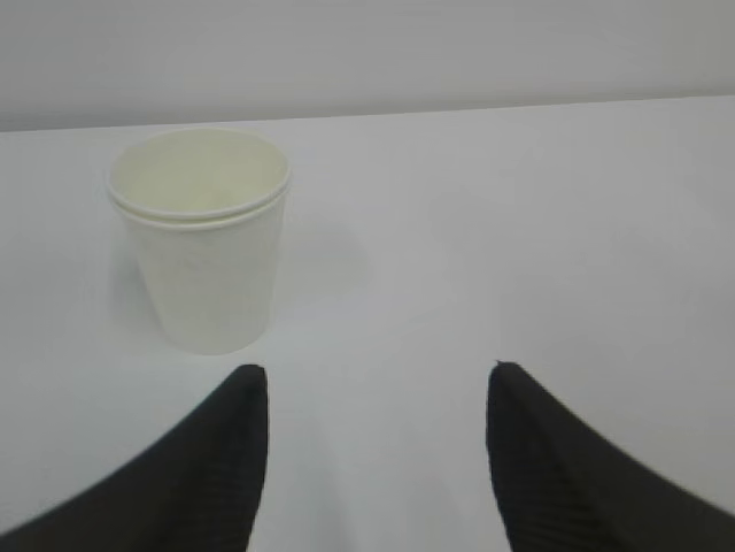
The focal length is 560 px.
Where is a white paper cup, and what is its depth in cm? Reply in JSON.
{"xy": [198, 194], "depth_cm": 25.7}
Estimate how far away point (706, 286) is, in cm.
33.0
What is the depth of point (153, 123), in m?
0.463
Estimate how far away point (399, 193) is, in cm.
38.3
